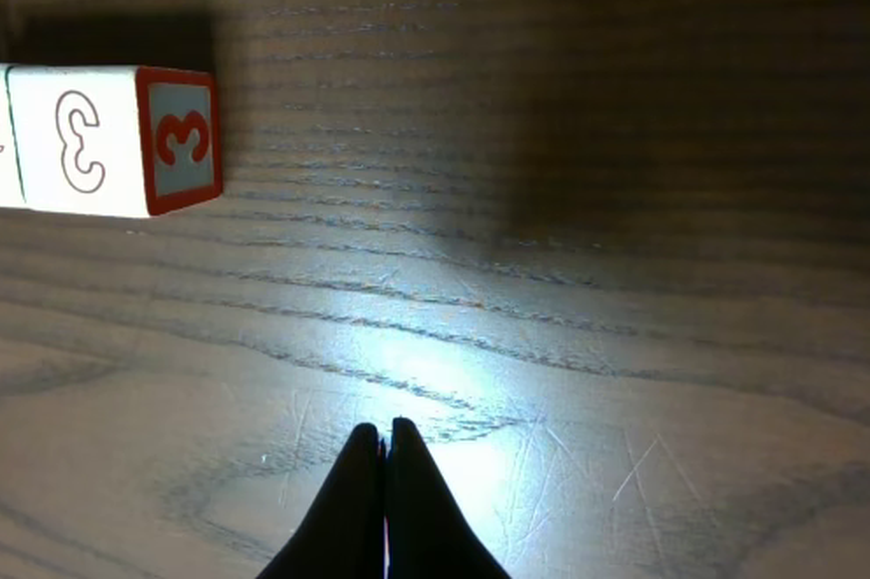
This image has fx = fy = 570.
1. will need to grip the block at pixel <116, 123>, how wide is it
Answer in centimetres. A rough figure will do. Digits only.
3
2. What's the z-distance of the block at pixel <116, 123> from the camera in centimetres? A rough figure will do. Digits only.
11
